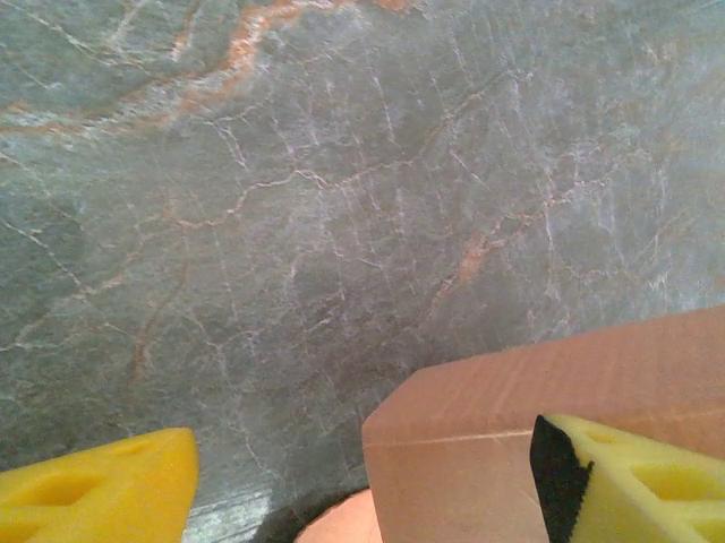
The camera is separated from the surface at (632, 155) by 27.1 cm.
The camera is separated from the surface at (189, 143) by 11.3 cm.
The camera is separated from the surface at (505, 216) by 19.5 cm.
The camera is separated from the surface at (275, 302) by 12.9 cm.
The camera is separated from the surface at (290, 387) by 13.4 cm.
The camera is separated from the surface at (160, 18) by 10.7 cm.
